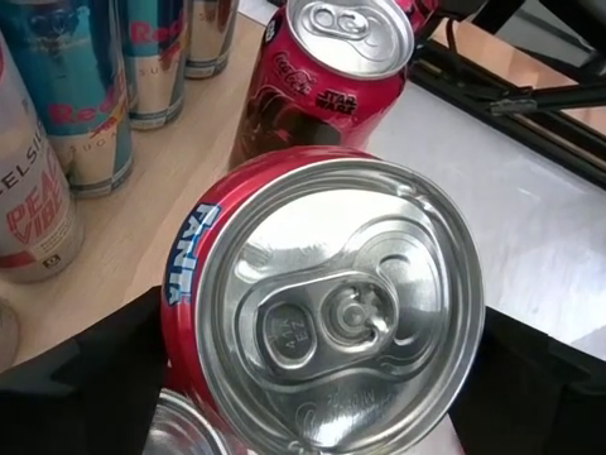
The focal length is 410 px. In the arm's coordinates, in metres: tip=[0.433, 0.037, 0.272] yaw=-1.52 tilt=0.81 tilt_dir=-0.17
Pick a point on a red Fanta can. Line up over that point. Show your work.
Red Fanta can: at (342, 317)
Going straight down, the gripper lands at: (288, 302)
Gap right in the image ~ -0.002 m
Gap up in the image ~ -0.013 m
Image right, in the arm's axes = (cos(yaw), sin(yaw)) = (cos(-1.52), sin(-1.52)) = (0.051, -0.999)
Image up, in the arm's axes = (-sin(yaw), cos(yaw)) = (0.999, 0.051)
Move = gap right * image right + gap up * image up = -0.002 * (0.051, -0.999) + (-0.013) * (0.999, 0.051) = (-0.013, 0.001) m
Target = tip + move = (0.433, 0.037) + (-0.013, 0.001) = (0.420, 0.038) m
Length of the move = sqrt((-0.013)**2 + 0.001**2) = 0.013 m
Lined up to begin with (within 0.02 m)? 0.013 < 0.02, so yes
